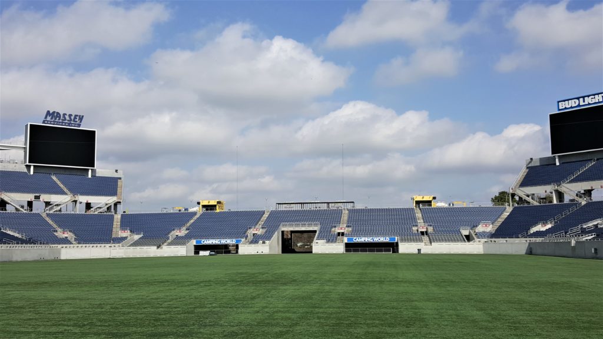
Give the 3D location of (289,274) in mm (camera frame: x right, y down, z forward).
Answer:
(-635, 5531, 26797)

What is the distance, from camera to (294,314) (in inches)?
523

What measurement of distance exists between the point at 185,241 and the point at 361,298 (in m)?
60.5

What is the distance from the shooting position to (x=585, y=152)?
68.2m

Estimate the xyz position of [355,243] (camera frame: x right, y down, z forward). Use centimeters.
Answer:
(793, 1076, 7412)

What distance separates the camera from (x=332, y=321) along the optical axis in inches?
483

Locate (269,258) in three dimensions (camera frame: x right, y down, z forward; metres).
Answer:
(-3.22, 9.07, 52.12)

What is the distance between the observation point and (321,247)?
70812 mm

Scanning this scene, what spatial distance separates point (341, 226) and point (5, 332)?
68.7 metres

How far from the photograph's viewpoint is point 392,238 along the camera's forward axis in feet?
234

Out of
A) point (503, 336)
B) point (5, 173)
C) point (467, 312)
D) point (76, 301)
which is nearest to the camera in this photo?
point (503, 336)

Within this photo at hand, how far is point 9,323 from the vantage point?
12.3 meters

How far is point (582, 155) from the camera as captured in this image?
68875 millimetres

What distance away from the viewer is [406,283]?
69.7ft

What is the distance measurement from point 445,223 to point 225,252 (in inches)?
1302

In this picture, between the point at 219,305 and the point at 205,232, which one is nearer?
the point at 219,305

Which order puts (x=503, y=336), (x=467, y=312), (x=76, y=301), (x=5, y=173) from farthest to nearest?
(x=5, y=173)
(x=76, y=301)
(x=467, y=312)
(x=503, y=336)

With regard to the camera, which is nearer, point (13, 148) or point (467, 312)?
point (467, 312)

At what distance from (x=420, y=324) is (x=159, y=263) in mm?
35450

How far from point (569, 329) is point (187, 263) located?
3499 cm

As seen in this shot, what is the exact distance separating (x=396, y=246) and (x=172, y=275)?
1918 inches

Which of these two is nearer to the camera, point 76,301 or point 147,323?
point 147,323

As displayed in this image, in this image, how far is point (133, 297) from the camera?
17.3 meters
